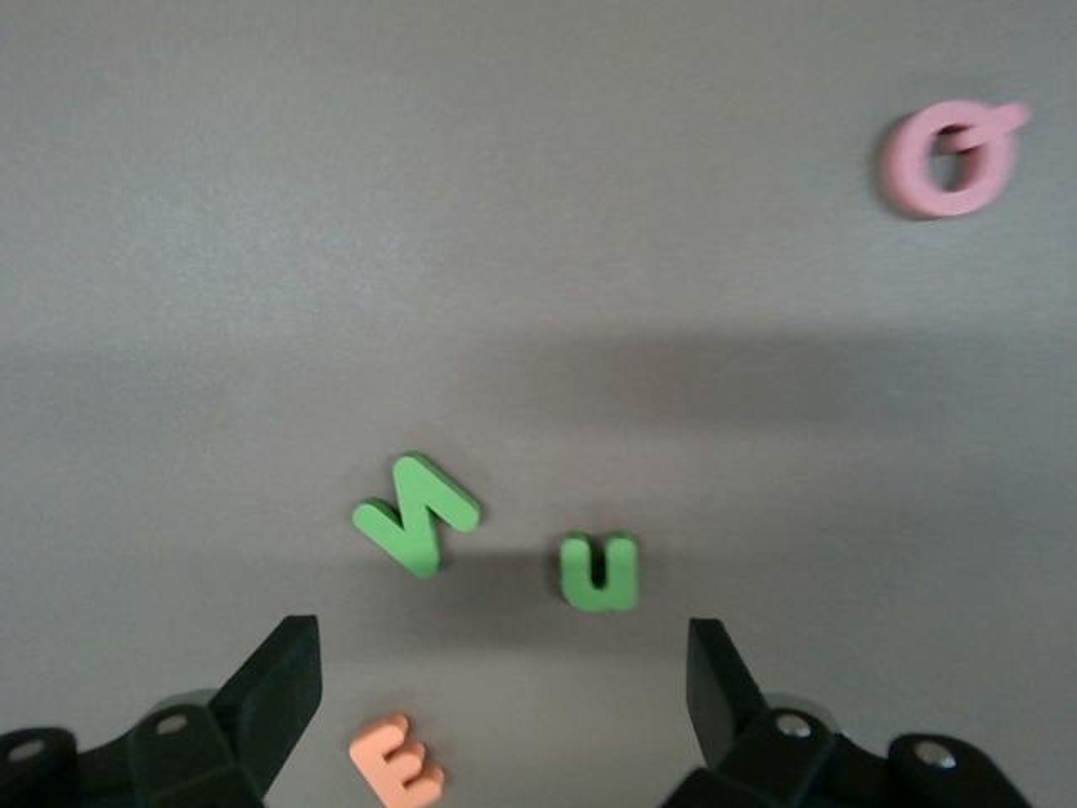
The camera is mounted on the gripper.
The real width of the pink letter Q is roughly 3.6 cm.
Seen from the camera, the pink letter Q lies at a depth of 18.6 cm.
